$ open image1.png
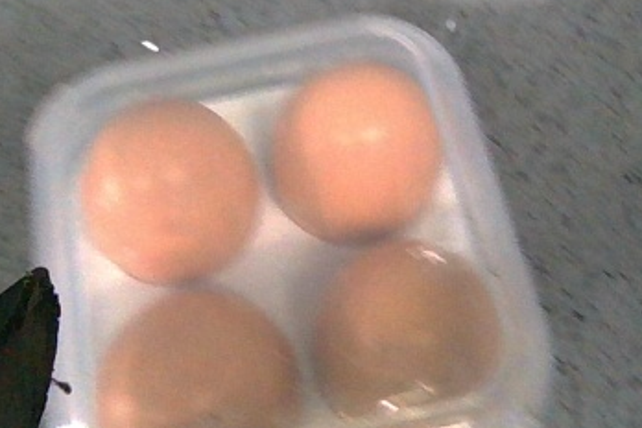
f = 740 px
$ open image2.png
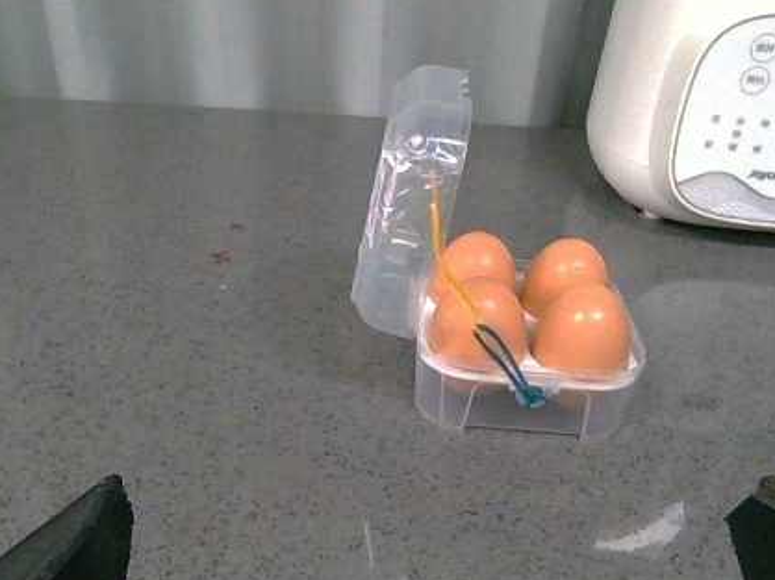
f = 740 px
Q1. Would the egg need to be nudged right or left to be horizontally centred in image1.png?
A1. right

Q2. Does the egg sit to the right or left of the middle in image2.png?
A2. right

